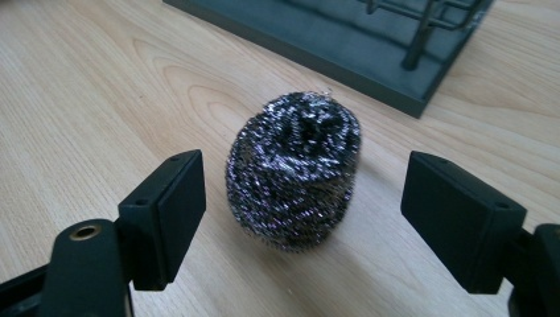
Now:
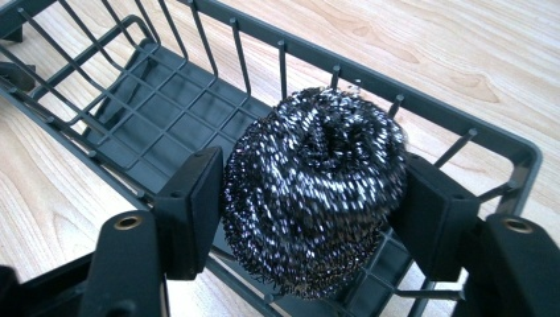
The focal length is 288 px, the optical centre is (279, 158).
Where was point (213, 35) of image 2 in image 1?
out of view
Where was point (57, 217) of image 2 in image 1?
[136, 41]
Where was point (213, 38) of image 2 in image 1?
out of view
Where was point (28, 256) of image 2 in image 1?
[112, 65]
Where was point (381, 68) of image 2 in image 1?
out of view
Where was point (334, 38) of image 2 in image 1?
out of view
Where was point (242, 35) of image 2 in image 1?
out of view
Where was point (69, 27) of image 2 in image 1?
out of view
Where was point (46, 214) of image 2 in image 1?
[126, 40]
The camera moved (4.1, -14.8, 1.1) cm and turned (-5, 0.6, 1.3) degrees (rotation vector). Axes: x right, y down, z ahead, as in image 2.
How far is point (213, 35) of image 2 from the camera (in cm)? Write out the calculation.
In image 1: out of view, so can't triangulate
Estimated depth ≈ 26.9 cm
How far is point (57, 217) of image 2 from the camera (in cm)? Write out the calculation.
In image 1: (136, 41)
Lens distortion: small
Corrected for the turn = (136, 41) rotated by (5, -0.6, -1.3) degrees = (123, 13)
Disparity in y = 13 − 217 = -204 px
Pixels from centre = 13 − 158 = -145 px
Depth = (focal length × move down − pixels from centre × move ahead) / disparity = (288 × (-14.8) − (-145) × 1.1) / (-204) = (-4262.4 − (-159.5)) / (-204) = -4102.9 / (-204) = 20.1 cm
